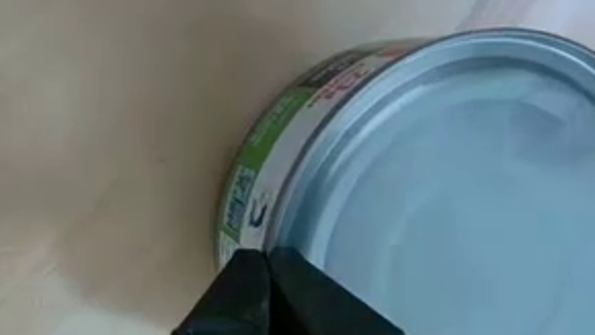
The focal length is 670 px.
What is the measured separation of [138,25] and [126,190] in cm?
2.7

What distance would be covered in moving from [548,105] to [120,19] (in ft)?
0.25

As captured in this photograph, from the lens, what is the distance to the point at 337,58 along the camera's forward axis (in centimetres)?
13.6

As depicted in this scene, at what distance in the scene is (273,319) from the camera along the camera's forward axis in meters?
0.09

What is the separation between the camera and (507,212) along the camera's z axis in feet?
0.42

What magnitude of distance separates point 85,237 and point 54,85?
0.03 m

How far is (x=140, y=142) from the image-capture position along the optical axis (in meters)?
0.11

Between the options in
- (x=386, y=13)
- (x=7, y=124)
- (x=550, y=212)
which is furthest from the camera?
(x=386, y=13)

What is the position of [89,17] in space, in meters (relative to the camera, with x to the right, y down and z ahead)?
(-0.031, -0.022, 0.095)

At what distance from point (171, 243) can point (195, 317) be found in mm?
44

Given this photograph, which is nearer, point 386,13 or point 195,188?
point 195,188

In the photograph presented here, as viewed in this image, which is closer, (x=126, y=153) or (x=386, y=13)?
(x=126, y=153)

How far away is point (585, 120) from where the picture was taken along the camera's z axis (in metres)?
0.13

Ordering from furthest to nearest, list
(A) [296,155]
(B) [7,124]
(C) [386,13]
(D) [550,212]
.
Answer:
(C) [386,13], (D) [550,212], (A) [296,155], (B) [7,124]

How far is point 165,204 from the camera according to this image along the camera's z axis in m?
0.12

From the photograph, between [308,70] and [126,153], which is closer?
[126,153]

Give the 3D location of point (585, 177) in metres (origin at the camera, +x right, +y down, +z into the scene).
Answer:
(0.052, 0.002, 0.133)

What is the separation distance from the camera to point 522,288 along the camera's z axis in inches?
5.22

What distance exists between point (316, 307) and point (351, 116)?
0.04 metres

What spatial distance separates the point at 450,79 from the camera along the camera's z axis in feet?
0.38

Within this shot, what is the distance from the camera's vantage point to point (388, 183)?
11.6 centimetres

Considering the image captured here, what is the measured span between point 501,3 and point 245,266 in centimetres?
13.4

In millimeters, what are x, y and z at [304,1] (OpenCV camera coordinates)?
(1, -33, 132)
